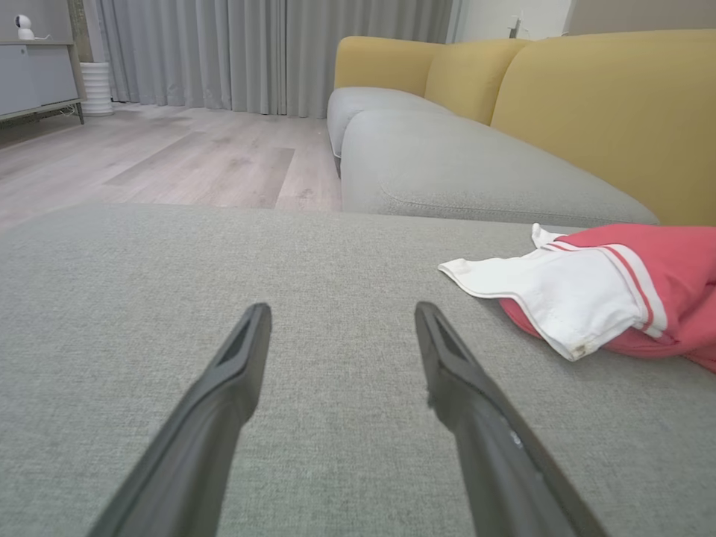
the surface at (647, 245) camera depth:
260 millimetres.
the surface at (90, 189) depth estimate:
1387 millimetres.
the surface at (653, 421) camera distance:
192 millimetres.
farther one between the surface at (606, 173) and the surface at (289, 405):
The surface at (606, 173).
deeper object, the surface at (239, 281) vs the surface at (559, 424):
The surface at (239, 281).
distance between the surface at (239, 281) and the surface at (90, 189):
1517 millimetres.
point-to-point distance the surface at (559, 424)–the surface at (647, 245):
157 millimetres.
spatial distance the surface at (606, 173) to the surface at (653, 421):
898 millimetres.
